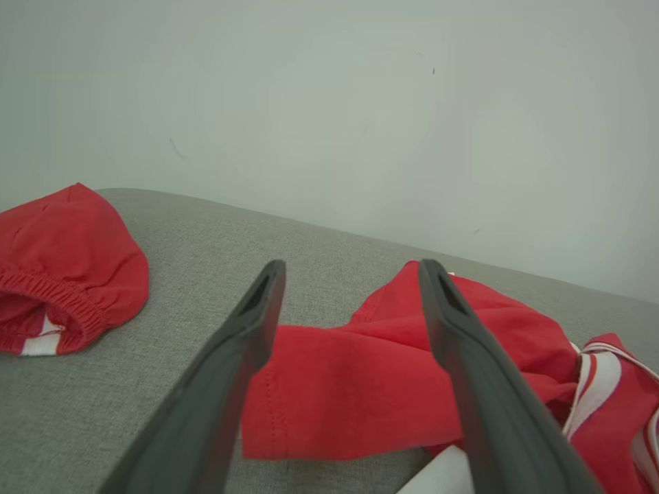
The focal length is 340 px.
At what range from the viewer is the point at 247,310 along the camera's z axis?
89 millimetres

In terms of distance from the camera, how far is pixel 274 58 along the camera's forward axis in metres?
0.49

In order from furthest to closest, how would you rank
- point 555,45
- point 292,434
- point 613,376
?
point 555,45 > point 613,376 > point 292,434

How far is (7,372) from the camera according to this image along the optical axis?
0.18 m

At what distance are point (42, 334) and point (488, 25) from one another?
24.11 inches

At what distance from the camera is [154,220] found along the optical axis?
0.36 meters

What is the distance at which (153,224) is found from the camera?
0.35m

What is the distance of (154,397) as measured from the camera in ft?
0.62

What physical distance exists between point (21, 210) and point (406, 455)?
11.78 inches

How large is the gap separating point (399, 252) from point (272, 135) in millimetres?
282

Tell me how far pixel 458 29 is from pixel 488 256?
0.38 meters

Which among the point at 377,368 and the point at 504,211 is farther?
the point at 504,211

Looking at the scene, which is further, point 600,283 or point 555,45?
point 600,283

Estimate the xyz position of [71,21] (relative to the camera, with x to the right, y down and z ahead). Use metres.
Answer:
(-0.372, -0.325, 0.470)

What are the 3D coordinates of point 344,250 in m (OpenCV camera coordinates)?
(0.016, 0.004, 0.381)

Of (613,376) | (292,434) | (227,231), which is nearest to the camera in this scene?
(292,434)

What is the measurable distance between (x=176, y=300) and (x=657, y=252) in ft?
2.72

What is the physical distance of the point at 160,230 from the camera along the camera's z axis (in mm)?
337

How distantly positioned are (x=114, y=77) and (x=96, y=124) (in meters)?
0.08

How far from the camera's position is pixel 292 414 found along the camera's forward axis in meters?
0.15

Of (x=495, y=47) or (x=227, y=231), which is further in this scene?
(x=495, y=47)

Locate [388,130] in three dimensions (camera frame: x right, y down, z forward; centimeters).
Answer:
(9.3, -18.7, 52.8)

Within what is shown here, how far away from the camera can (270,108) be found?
51.8 centimetres
